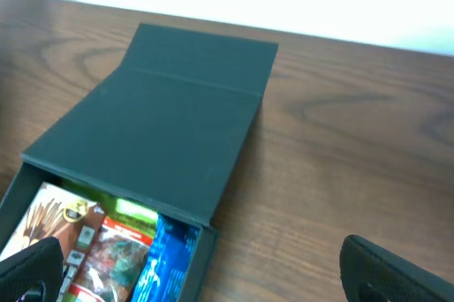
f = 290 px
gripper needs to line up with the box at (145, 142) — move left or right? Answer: left
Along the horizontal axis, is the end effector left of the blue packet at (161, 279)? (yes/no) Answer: No
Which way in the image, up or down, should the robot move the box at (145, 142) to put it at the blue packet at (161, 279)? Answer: down
